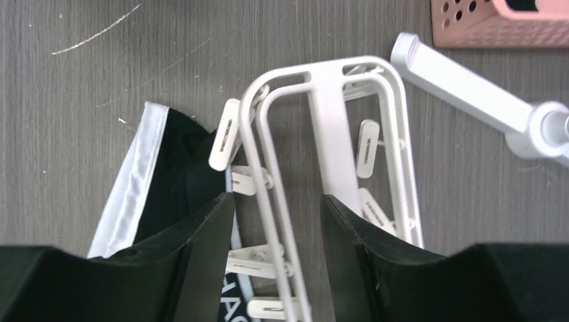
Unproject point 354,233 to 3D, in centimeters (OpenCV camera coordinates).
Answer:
(2.3, 2.1, 9.1)

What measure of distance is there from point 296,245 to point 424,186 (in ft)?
0.465

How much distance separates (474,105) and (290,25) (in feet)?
0.629

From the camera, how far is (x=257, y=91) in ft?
0.642

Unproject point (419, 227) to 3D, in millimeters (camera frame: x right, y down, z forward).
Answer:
(118, 53, 247)

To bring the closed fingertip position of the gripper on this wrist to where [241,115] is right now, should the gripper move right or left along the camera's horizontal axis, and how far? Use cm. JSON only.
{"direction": "left", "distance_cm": 2.3}

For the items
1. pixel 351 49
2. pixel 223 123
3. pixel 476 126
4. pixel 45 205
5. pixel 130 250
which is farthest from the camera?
pixel 476 126

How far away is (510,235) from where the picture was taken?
0.312 meters

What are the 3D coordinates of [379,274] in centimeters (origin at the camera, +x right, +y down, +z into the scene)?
(2.1, 2.3, 6.1)

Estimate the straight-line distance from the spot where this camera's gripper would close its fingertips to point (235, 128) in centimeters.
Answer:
7.7

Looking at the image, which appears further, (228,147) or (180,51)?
(180,51)

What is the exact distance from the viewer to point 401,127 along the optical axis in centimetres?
23.3

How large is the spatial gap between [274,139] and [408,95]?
0.142 meters

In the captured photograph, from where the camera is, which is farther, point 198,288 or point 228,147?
point 228,147

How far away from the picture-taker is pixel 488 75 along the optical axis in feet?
0.987

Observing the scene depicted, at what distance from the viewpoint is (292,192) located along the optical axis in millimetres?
267

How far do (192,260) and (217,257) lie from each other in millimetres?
32

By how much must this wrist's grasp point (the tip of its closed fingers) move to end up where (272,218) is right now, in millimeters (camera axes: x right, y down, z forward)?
(-3, 20, 58)

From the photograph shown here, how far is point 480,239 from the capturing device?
305 millimetres

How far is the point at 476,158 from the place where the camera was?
302 millimetres

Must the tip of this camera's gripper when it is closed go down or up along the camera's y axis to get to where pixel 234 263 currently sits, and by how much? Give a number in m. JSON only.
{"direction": "down", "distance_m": 0.063}

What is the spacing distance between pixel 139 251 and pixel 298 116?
20.9 cm

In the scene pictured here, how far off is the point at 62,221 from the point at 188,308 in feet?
0.713

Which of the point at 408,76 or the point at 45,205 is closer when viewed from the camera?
the point at 45,205

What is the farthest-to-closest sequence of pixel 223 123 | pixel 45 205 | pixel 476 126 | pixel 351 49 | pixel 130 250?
pixel 476 126 > pixel 351 49 > pixel 45 205 > pixel 223 123 > pixel 130 250

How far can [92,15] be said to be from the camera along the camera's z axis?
0.233 metres

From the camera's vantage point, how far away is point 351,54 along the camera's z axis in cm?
27.3
